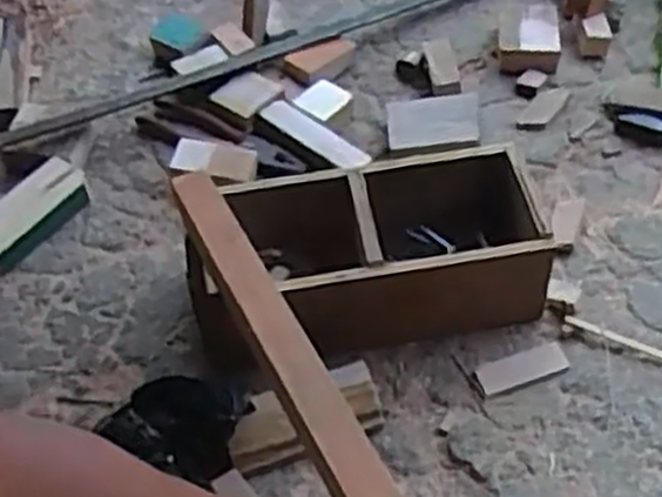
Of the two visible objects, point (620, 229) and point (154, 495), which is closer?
point (154, 495)

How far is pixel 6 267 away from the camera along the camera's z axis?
0.892 metres

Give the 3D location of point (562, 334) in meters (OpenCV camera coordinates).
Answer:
(0.202, 0.075, 0.801)

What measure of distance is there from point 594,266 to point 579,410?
0.513ft

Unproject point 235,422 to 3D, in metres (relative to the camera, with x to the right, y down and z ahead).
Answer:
(-0.073, 0.132, 0.711)

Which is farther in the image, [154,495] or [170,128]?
[170,128]

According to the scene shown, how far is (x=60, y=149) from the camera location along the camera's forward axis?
94.8 cm

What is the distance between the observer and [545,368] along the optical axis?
778 millimetres

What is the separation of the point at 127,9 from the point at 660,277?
697 millimetres

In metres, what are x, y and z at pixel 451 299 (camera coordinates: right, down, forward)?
(0.100, 0.042, 0.772)

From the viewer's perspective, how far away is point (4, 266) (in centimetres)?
89.1

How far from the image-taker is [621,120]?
967mm

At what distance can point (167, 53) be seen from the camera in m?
1.049

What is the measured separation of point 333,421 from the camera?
0.577 metres

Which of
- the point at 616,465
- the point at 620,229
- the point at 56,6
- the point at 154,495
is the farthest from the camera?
the point at 56,6

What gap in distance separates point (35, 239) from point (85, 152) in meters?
0.109

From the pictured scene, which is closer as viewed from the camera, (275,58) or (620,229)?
(620,229)

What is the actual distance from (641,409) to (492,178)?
0.770 feet

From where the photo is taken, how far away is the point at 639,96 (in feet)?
3.195

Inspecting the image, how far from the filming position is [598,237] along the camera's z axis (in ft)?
2.885

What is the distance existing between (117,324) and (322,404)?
32.4 cm

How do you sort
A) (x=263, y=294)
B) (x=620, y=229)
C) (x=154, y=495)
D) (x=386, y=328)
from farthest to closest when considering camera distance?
(x=620, y=229)
(x=386, y=328)
(x=263, y=294)
(x=154, y=495)

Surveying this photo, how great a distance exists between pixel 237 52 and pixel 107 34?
0.196 metres
